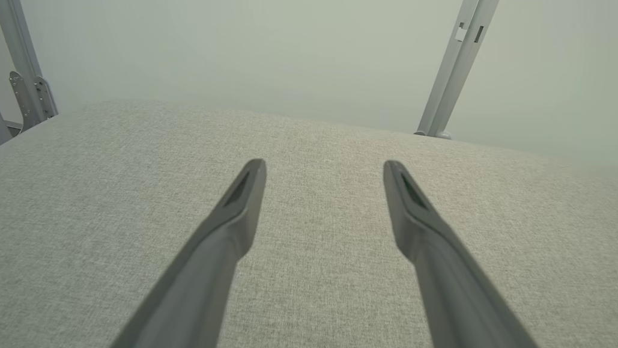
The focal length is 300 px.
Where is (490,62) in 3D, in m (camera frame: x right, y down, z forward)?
(0.412, -0.253, 0.631)

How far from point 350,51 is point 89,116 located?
1.653 ft

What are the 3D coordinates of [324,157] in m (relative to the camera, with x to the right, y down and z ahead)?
(0.018, -0.020, 0.335)

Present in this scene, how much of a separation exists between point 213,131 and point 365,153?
18.9cm

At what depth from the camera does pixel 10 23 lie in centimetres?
63.9

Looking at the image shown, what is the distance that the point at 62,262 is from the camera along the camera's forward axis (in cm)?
20.0

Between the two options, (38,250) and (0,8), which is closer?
(38,250)

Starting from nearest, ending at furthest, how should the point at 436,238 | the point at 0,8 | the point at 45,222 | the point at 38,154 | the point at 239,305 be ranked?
the point at 436,238 < the point at 239,305 < the point at 45,222 < the point at 38,154 < the point at 0,8

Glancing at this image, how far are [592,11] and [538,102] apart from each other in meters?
0.210

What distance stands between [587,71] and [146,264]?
910 mm

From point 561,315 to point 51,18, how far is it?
1003mm

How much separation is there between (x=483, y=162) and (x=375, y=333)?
0.297 metres

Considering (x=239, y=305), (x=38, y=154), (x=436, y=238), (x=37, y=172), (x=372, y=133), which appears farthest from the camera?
(x=372, y=133)

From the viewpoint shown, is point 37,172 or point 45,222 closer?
point 45,222

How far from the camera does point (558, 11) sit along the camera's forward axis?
558 millimetres

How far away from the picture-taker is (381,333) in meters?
0.187

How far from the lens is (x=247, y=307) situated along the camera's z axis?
191 mm

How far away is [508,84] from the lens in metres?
0.656

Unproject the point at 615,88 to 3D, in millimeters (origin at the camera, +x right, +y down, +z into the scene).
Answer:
(729, -201, 636)

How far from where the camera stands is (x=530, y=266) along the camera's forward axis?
24.0 cm

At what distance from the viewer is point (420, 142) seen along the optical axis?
41.4cm

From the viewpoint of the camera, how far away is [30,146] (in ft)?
0.992
